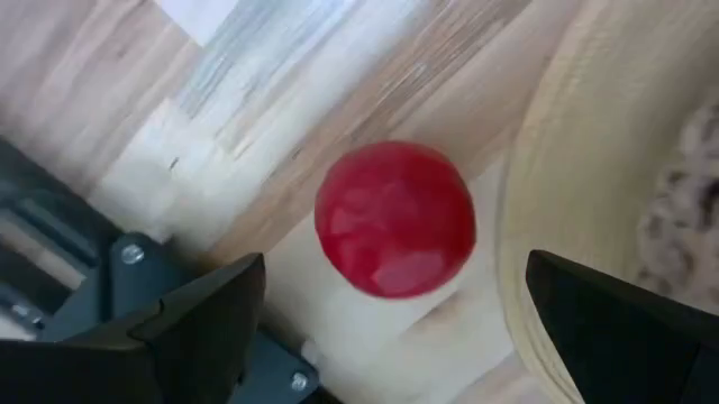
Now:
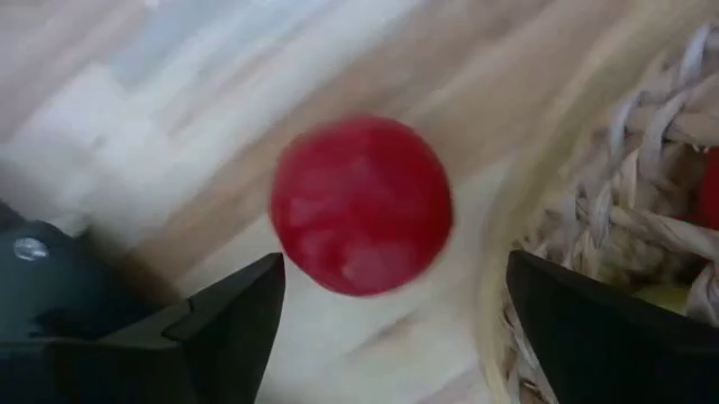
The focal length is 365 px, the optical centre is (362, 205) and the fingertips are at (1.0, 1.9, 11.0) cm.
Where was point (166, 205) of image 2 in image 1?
[231, 210]
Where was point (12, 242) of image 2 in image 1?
[120, 250]
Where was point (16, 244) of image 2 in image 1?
[123, 251]
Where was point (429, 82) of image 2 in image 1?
[437, 78]
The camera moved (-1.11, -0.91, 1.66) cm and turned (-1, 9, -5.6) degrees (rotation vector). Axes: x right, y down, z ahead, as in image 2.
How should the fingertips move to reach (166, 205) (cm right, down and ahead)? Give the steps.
In image 1: (231, 210)
Lens distortion: small, but there's too little parallax to triangulate reliably
Estimated depth ~ 16.5 cm
Right of the camera = (x - centre x) * depth / focal length = (166 - 362) * 16.5 / 365 = -8.9 cm
Down from the camera = (y - centre y) * depth / focal length = (205 - 205) * 16.5 / 365 = 0.0 cm
Offset = (right, down, depth) - fingertips = (-8.9, 0.0, 16.5) - (1.0, 1.9, 11.0) = (-9.9, -1.9, 5.5) cm
Between the fingers? no
